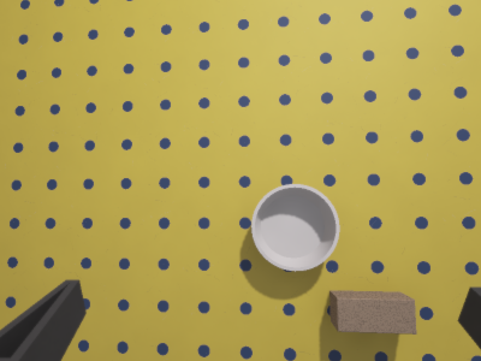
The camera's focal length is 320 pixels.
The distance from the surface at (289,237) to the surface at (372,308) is 3.9 in.
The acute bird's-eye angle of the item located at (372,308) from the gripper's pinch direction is 1°.
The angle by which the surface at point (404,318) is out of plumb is 90°.
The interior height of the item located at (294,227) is 0.9 in.
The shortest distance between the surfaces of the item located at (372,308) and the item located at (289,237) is 1.3 in.
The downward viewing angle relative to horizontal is 83°.
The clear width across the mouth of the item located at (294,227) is 3.1 in.
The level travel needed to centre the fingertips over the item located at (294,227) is 1.4 in.
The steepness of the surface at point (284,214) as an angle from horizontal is 0°.
